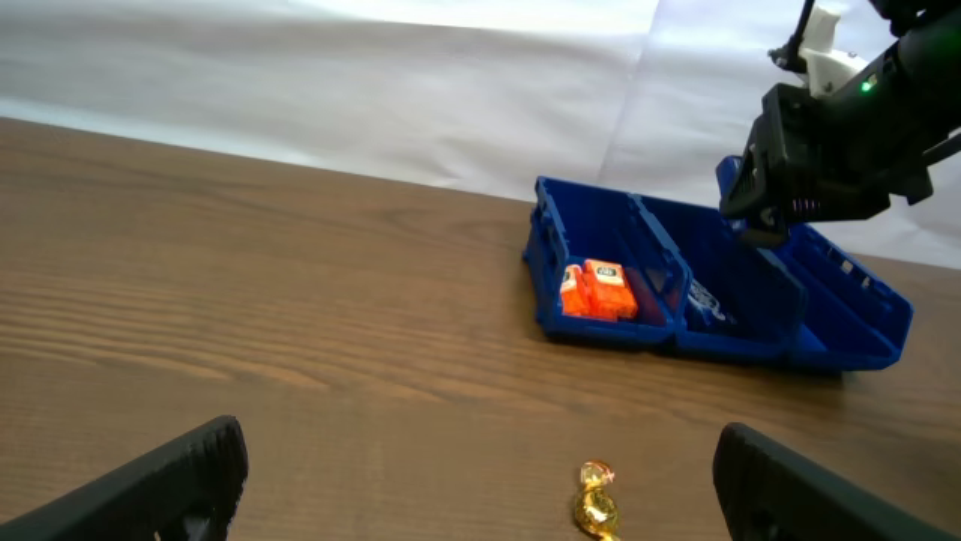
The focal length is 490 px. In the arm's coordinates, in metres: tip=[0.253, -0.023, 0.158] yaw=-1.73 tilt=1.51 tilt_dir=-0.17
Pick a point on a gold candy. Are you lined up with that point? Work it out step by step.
Gold candy: pixel (596, 501)
Spot straight below the gripper: below the picture
Gap right in the picture ≈ 0.096 m
Gap up in the picture ≈ 0.108 m
Picture right, in the arm's axes = (cos(yaw), sin(yaw)) = (cos(-1.73), sin(-1.73)) = (-0.159, -0.987)
Picture up, in the arm's axes = (-sin(yaw), cos(yaw)) = (0.987, -0.159)
Move = gap right × picture right + gap up × picture up = 0.096 × (-0.159, -0.987) + 0.108 × (0.987, -0.159) = (0.091, -0.112) m
Goal = tip + move = (0.253, -0.023) + (0.091, -0.112) = (0.344, -0.135) m
Distance to move = √(0.091² + (-0.112)²) = 0.144 m
Lined up (within 0.02 m)? 0.144 ≥ 0.02, so no
